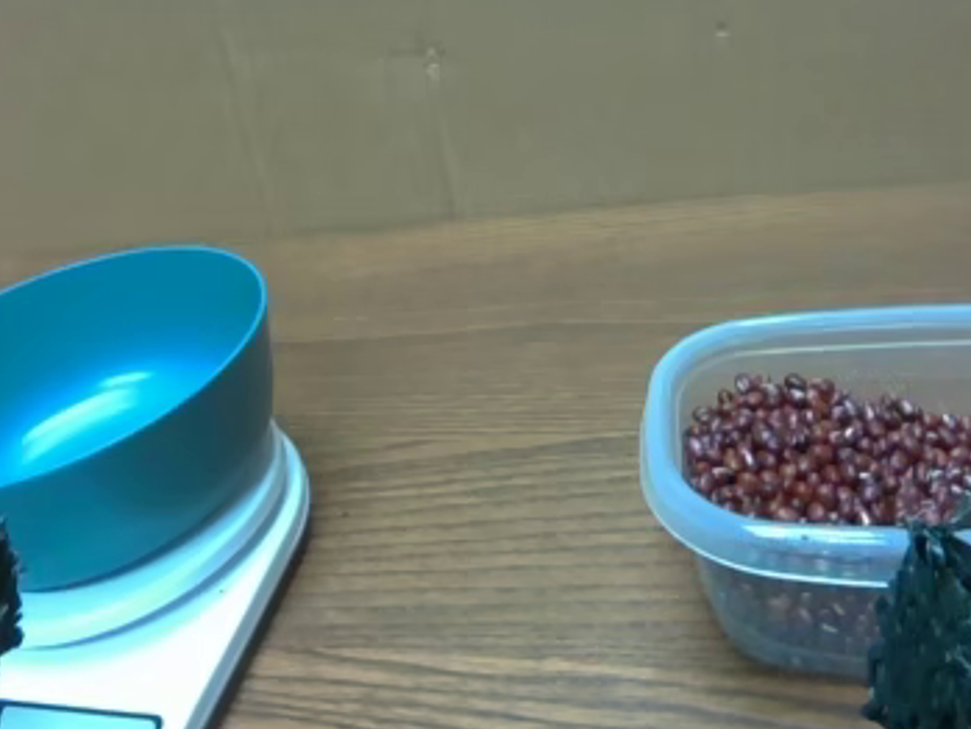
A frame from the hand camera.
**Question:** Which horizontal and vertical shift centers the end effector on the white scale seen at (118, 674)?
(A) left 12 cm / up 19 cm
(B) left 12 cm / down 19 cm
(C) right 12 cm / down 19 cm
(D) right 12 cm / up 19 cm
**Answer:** B

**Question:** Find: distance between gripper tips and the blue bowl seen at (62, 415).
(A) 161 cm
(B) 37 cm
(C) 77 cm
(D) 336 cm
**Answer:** B

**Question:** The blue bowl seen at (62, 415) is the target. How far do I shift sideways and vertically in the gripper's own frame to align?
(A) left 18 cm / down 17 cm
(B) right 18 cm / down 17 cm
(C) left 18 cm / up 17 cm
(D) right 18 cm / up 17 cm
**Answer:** A

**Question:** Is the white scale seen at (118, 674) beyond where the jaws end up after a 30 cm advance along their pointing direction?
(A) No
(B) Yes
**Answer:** A

